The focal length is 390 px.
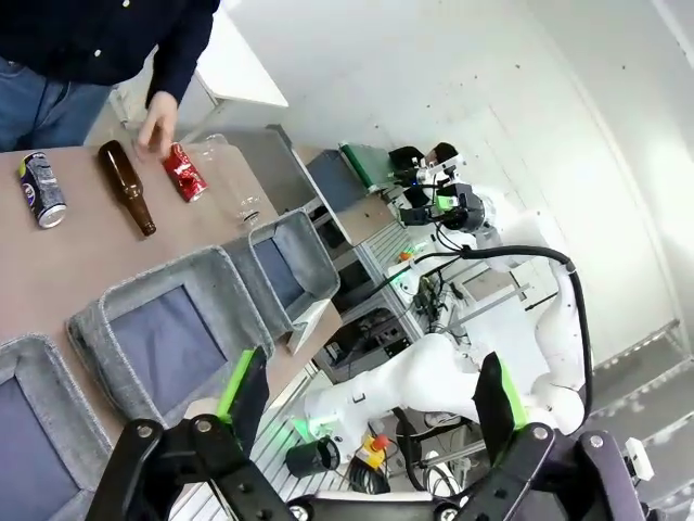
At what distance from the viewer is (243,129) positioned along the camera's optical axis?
3.088 m

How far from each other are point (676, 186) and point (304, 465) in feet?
9.355

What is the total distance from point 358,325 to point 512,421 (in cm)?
253.5

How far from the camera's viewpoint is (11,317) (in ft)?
1.230

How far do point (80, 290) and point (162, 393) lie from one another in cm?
19.9

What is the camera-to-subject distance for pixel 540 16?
7.971ft

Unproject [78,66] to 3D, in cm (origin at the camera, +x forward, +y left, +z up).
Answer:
(49.9, 46.2, 34.2)

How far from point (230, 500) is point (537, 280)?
3586 millimetres

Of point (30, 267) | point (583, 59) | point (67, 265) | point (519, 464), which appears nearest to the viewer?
point (519, 464)

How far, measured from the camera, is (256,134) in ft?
10.703

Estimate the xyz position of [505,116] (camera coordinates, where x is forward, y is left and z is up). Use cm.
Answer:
(294.5, -132.4, 124.8)

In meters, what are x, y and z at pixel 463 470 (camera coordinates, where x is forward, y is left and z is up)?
(3.072, -1.033, -1.815)

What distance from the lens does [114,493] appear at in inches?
2.81

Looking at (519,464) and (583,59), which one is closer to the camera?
(519,464)

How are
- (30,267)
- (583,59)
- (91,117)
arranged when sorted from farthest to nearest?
(583,59), (91,117), (30,267)

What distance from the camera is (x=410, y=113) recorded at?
3.221m

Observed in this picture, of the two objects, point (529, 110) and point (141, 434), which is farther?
point (529, 110)

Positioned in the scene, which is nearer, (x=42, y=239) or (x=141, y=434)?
(x=141, y=434)

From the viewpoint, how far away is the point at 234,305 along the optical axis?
0.672 metres

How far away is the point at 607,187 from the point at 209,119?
3071mm

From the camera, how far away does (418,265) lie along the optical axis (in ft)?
7.392

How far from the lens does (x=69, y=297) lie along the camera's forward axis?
0.471m

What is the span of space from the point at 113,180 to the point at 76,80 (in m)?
0.210
